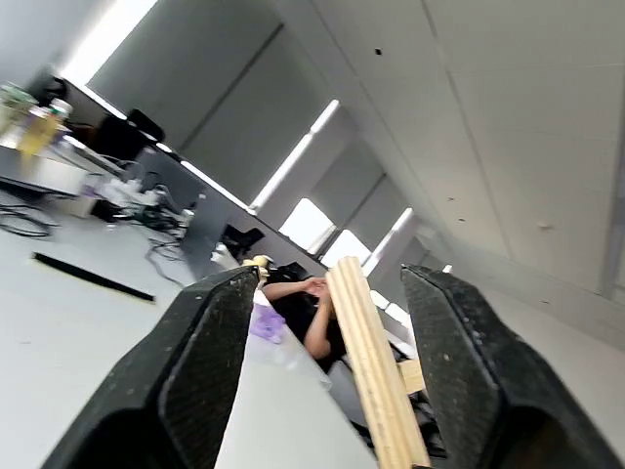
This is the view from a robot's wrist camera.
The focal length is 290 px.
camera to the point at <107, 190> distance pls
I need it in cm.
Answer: Around 111.6 cm.
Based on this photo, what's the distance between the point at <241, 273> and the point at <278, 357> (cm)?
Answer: ~78.1 cm
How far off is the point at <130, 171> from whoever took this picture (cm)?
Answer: Close to 132.7 cm.
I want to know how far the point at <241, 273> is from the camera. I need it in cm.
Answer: Close to 9.1 cm.
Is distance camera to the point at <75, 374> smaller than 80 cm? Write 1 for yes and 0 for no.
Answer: 1
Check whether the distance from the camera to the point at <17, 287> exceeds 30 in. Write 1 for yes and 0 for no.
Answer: 0
